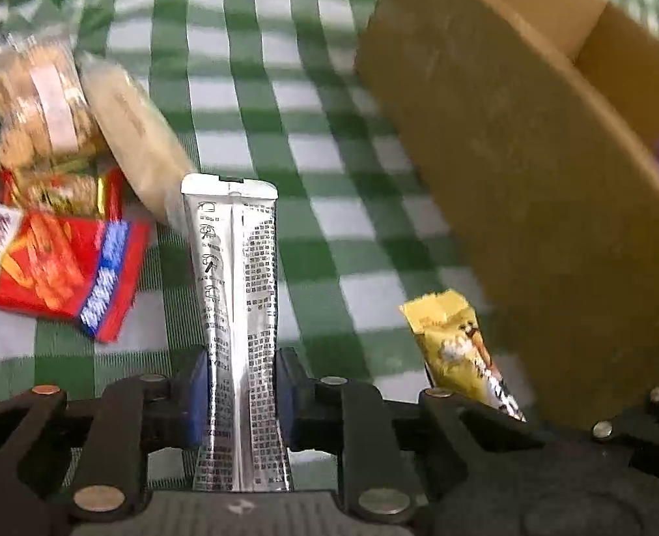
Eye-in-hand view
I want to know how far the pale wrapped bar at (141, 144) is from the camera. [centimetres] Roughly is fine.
The pale wrapped bar at (141, 144) sits about 23 cm away.
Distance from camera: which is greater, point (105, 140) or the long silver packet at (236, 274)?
Point (105, 140) is deeper.
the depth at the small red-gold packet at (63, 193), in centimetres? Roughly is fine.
22 cm, roughly.
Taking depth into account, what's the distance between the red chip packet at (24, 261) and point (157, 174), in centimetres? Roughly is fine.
That's roughly 8 cm.
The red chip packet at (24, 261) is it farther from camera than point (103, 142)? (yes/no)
No.
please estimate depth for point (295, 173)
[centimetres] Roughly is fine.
Around 30 cm.
